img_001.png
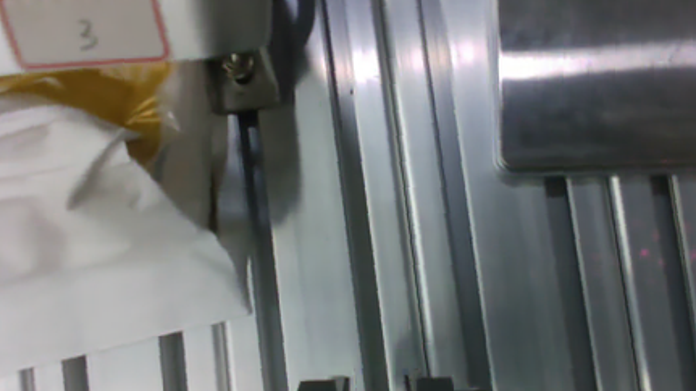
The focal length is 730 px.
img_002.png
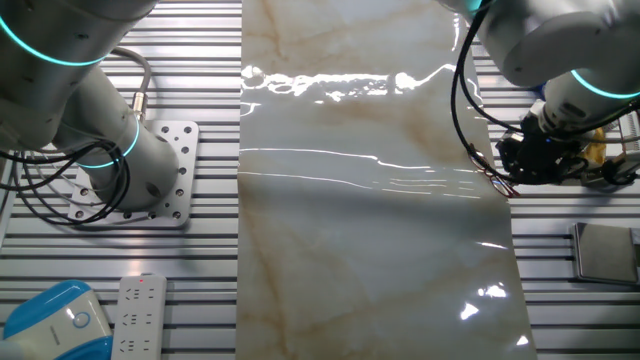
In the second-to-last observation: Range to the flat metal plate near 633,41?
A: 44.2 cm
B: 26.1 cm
B
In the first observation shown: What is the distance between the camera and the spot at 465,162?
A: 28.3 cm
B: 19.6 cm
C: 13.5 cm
A
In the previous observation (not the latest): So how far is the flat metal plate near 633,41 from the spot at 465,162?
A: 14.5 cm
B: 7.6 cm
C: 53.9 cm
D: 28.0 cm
B
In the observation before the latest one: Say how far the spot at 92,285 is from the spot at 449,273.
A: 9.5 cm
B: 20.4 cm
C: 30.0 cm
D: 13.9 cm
D
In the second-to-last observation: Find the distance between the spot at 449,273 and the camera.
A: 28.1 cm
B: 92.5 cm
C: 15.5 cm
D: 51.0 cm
A
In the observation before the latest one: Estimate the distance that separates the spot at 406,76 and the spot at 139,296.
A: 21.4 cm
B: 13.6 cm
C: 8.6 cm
B
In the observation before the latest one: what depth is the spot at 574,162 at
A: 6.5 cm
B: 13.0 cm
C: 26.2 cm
C
